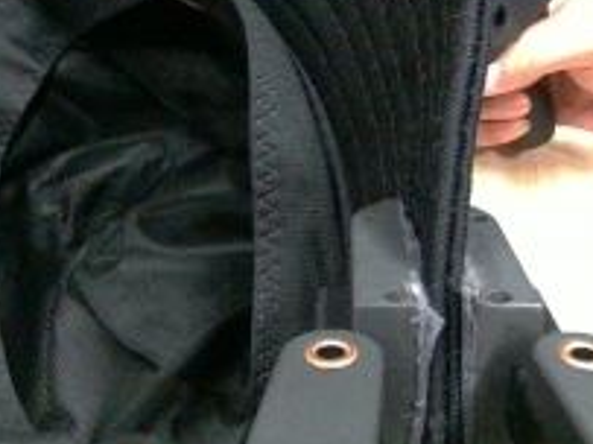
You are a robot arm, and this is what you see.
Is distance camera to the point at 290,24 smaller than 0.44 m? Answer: Yes.
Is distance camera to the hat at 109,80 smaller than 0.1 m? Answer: No.
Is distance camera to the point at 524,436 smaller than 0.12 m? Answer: Yes.
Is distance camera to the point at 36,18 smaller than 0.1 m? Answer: No.
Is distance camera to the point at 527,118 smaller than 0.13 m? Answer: No.
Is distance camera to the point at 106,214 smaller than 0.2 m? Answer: No.
